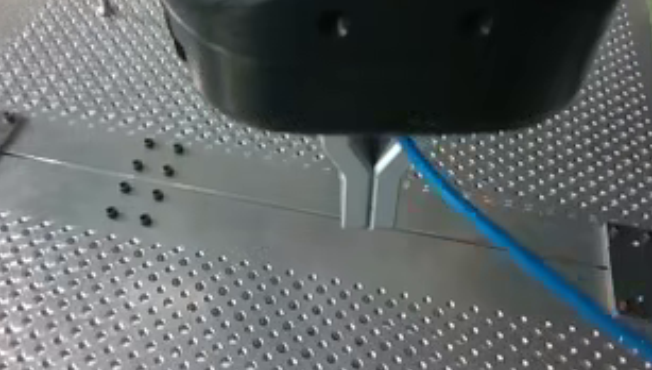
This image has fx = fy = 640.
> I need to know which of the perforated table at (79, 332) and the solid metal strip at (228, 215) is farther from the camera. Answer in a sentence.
Given the perforated table at (79, 332) and the solid metal strip at (228, 215), the farther one from the lens is the solid metal strip.
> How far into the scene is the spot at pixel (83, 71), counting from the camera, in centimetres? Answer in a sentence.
The spot at pixel (83, 71) is at a depth of 69.7 cm.
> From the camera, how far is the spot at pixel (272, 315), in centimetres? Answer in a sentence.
Measured from the camera, the spot at pixel (272, 315) is 52.6 cm away.
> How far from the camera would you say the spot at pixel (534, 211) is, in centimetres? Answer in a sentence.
In this image, the depth of the spot at pixel (534, 211) is roughly 61.8 cm.
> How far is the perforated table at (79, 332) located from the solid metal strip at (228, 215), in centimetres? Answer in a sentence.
A string stretched from the perforated table at (79, 332) to the solid metal strip at (228, 215) would measure 15.8 cm.
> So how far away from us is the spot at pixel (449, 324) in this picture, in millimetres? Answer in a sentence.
The estimated depth of the spot at pixel (449, 324) from the camera is 535 mm.
